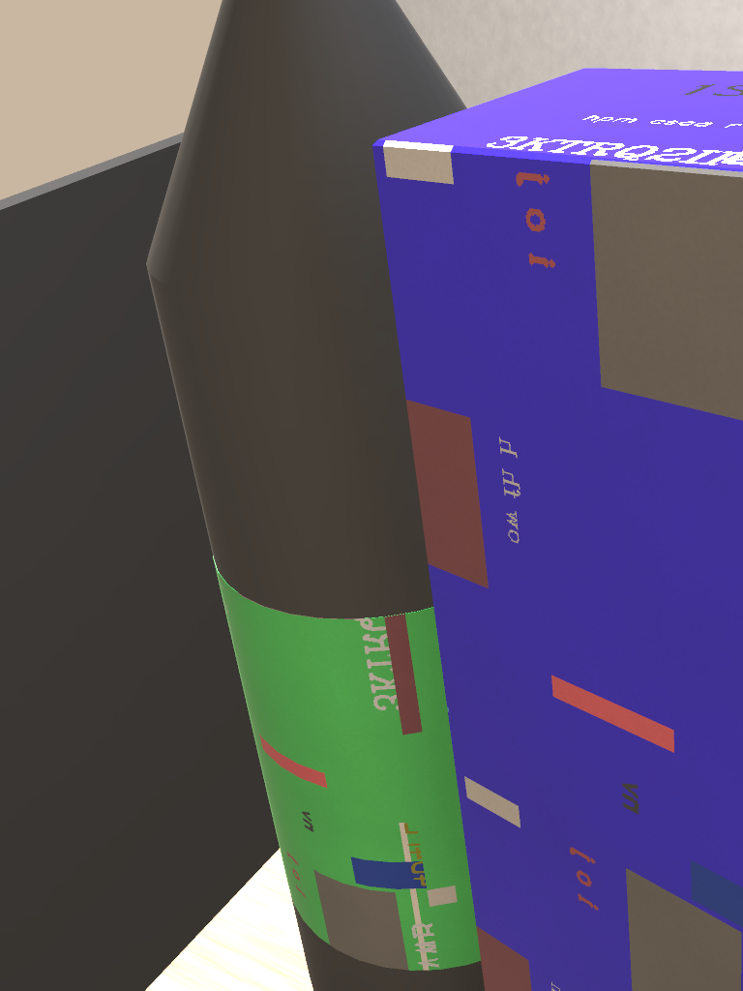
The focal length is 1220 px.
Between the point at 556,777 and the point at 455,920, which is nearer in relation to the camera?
the point at 556,777

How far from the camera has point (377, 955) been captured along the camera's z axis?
0.331m

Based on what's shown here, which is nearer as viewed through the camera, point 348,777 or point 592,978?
point 592,978

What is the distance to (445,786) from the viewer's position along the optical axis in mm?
300

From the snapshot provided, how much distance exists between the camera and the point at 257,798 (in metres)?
0.959

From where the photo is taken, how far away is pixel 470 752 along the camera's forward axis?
0.830ft

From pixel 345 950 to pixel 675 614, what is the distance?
0.188 metres

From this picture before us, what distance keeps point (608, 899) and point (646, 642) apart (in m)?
0.067

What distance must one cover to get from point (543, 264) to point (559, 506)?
0.042m

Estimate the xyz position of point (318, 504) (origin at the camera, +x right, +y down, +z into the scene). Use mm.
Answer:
(-11, 2, 263)

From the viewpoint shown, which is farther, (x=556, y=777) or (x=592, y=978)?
(x=592, y=978)

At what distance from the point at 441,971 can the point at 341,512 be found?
0.144 meters

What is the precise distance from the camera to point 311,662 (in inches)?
11.28

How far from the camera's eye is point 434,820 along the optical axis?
304 mm

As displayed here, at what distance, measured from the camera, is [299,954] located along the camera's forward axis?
0.391 meters

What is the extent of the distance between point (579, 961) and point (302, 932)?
12.5 cm

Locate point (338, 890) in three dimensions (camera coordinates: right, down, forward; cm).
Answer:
(-0.9, 10.6, 32.5)

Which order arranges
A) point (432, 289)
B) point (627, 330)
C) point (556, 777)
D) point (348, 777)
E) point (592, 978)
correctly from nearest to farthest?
point (627, 330), point (432, 289), point (556, 777), point (592, 978), point (348, 777)

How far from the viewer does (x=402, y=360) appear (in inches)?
8.49

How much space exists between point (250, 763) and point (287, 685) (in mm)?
671

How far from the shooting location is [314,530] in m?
0.267

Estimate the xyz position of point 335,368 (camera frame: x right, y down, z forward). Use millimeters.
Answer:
(-7, -26, 247)

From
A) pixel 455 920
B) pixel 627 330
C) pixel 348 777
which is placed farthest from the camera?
pixel 455 920
